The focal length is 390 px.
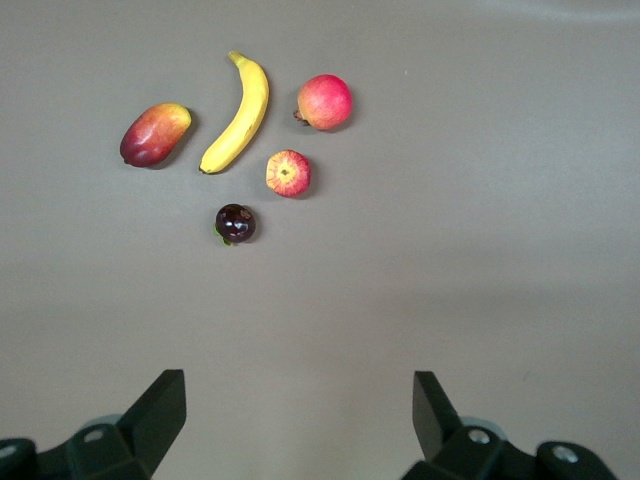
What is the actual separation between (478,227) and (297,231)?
28.9cm

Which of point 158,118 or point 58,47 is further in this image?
point 58,47

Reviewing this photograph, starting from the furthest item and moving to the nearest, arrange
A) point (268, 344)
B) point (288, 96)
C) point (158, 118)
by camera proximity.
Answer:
point (268, 344)
point (288, 96)
point (158, 118)

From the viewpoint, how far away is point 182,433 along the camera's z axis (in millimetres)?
670

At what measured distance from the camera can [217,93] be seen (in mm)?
612

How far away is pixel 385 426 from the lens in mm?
655

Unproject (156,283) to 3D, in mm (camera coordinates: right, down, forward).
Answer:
(-279, 66, 646)

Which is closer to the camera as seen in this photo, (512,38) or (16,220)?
(512,38)

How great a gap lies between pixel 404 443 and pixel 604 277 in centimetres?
42.5

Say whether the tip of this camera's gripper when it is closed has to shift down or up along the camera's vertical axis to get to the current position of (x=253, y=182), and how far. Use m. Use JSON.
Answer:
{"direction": "up", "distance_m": 0.162}

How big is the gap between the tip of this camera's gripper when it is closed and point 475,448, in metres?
0.082

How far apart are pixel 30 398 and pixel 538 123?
38.02 inches

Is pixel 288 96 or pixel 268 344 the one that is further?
pixel 268 344

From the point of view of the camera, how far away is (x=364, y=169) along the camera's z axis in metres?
0.614

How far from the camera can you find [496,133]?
600mm

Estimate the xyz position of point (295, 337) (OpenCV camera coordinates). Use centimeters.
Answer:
(-4.6, 15.5, 64.6)

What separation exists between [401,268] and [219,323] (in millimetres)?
315

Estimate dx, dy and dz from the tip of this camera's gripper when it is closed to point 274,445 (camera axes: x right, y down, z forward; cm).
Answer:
(-7.4, 28.5, 50.1)

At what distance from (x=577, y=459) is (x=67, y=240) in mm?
739

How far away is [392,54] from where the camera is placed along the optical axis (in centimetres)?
59.5

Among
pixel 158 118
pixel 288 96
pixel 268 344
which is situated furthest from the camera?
pixel 268 344

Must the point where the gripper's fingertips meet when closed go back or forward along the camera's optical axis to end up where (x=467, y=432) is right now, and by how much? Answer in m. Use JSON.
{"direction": "back", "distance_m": 0.058}

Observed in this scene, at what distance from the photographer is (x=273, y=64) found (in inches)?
23.79

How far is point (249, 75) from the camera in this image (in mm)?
578

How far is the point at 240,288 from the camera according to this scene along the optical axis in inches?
25.25

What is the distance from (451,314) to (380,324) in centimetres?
11.7

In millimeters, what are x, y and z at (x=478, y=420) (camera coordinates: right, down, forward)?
(261, 297, 647)
